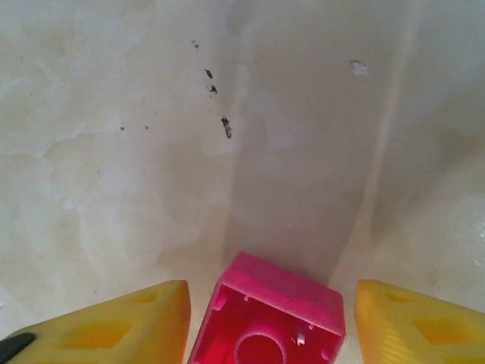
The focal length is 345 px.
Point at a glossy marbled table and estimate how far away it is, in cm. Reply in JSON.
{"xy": [253, 85], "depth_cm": 9.7}
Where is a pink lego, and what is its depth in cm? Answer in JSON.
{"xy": [273, 331], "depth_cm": 8.0}
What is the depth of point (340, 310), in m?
0.084
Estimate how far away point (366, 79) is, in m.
0.092
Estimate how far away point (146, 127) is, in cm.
10.4
